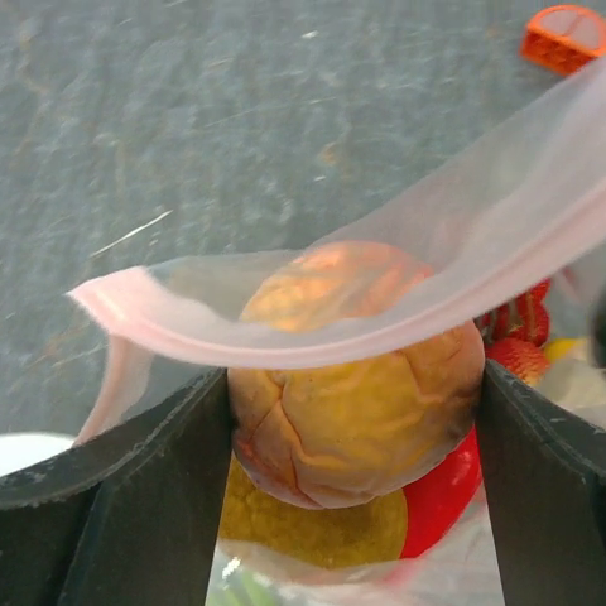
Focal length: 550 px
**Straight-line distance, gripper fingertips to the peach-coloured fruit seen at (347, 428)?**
3.5 centimetres.

